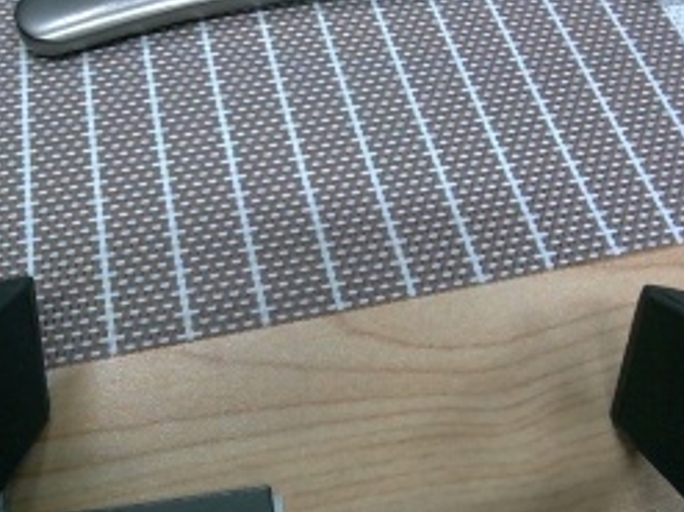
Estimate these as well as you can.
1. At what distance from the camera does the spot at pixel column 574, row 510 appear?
about 0.093 m
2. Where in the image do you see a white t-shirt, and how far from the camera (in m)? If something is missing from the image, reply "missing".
missing
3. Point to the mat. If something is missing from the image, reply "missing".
column 353, row 178
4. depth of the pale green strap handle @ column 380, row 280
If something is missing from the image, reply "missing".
missing
